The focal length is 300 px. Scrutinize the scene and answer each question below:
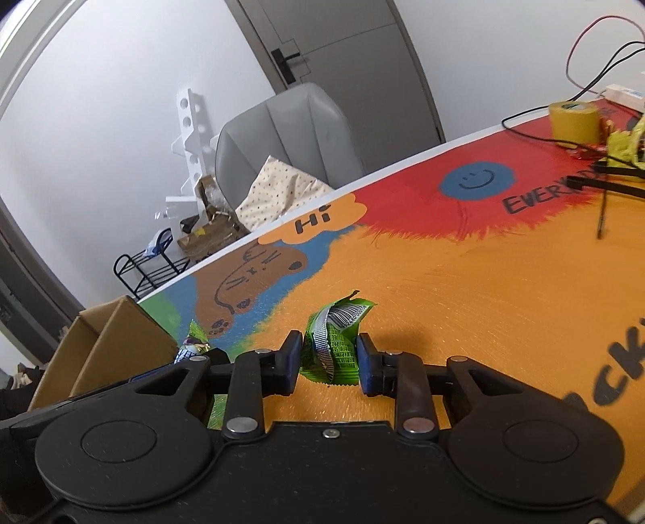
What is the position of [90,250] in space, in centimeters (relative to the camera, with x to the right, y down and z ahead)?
(-202.3, -12.8, 192.6)

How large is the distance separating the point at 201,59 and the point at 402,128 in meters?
1.331

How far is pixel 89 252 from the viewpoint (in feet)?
6.333

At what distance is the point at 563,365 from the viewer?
0.448ft

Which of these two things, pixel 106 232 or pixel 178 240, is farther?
pixel 106 232

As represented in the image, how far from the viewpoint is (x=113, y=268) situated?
205.2 cm

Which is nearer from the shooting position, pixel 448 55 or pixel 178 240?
pixel 448 55

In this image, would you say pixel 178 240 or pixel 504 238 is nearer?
pixel 504 238

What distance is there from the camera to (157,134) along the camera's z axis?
5.080 ft

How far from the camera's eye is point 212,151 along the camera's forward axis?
165.7 cm

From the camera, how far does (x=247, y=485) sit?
1.55 inches

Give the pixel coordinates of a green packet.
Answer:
[332, 342]

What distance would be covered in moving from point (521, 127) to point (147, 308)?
27.30 inches

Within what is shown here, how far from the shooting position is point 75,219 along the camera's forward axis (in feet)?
5.728

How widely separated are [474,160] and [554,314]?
261mm

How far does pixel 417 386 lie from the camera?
7.4 centimetres

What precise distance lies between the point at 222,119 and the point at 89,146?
104.3 cm

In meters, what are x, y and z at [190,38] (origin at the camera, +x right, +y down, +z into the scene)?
(-0.824, -1.334, 1.244)
